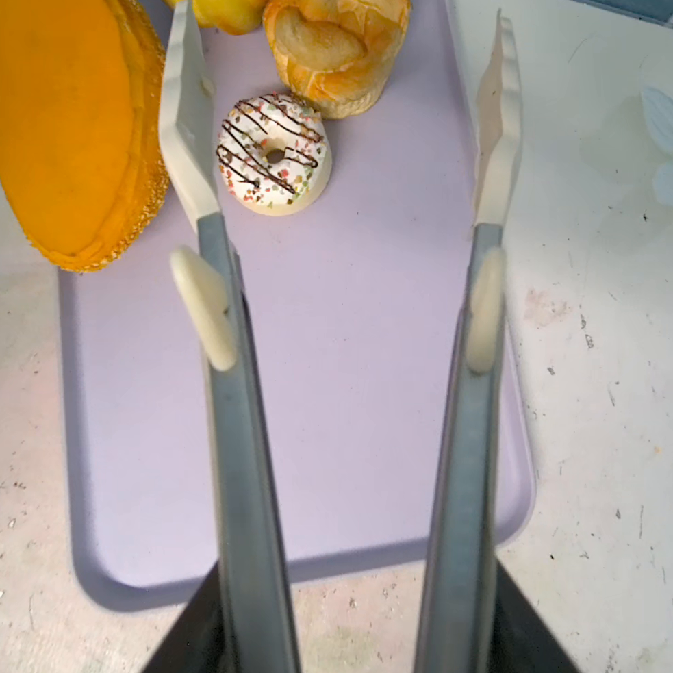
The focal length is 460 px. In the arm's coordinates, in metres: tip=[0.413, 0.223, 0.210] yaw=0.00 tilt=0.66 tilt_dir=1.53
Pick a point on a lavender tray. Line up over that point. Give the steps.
Lavender tray: at (353, 269)
Going straight down, the gripper lands at: (335, 461)
Offset right in the picture ≈ 0.012 m
Offset up in the picture ≈ 0.111 m
Picture right, in the arm's axes = (cos(yaw), sin(yaw)) = (cos(0.00), sin(0.00)) = (1.000, 0.000)
Picture up, in the arm's axes = (-sin(yaw), cos(yaw)) = (0.000, 1.000)
Move = offset right × picture right + offset up × picture up = 0.012 × (1.000, 0.000) + 0.111 × (0.000, 1.000) = (0.012, 0.111) m
New position = tip + move = (0.413, 0.223) + (0.012, 0.111) = (0.425, 0.334) m
Length of the move = √(0.012² + 0.111²) = 0.112 m
Already lined up (within 0.02 m)? 0.112 ≥ 0.02, so no
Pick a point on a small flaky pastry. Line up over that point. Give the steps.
Small flaky pastry: at (335, 21)
Going straight down, the gripper lands at: (335, 461)
Offset right in the picture ≈ 0.000 m
Offset up in the picture ≈ 0.242 m
Picture right, in the arm's axes = (cos(yaw), sin(yaw)) = (cos(0.00), sin(0.00)) = (1.000, 0.000)
Picture up, in the arm's axes = (-sin(yaw), cos(yaw)) = (0.000, 1.000)
Move = offset right × picture right + offset up × picture up = 0.000 × (1.000, 0.000) + 0.242 × (0.000, 1.000) = (0.000, 0.242) m
New position = tip + move = (0.413, 0.223) + (0.000, 0.242) = (0.413, 0.465) m
Length of the move = √(0.000² + 0.242²) = 0.242 m
Already lined up (within 0.02 m)? 0.242 ≥ 0.02, so no
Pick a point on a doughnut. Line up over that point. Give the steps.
Doughnut: at (276, 158)
Going straight down, the gripper lands at: (335, 461)
Offset right in the picture ≈ -0.035 m
Offset up in the picture ≈ 0.168 m
Picture right, in the arm's axes = (cos(yaw), sin(yaw)) = (cos(0.00), sin(0.00)) = (1.000, 0.000)
Picture up, in the arm's axes = (-sin(yaw), cos(yaw)) = (0.000, 1.000)
Move = offset right × picture right + offset up × picture up = -0.035 × (1.000, 0.000) + 0.168 × (0.000, 1.000) = (-0.035, 0.168) m
New position = tip + move = (0.413, 0.223) + (-0.035, 0.168) = (0.378, 0.391) m
Length of the move = √((-0.035)² + 0.168²) = 0.172 m
Already lined up (within 0.02 m)? 0.172 ≥ 0.02, so no
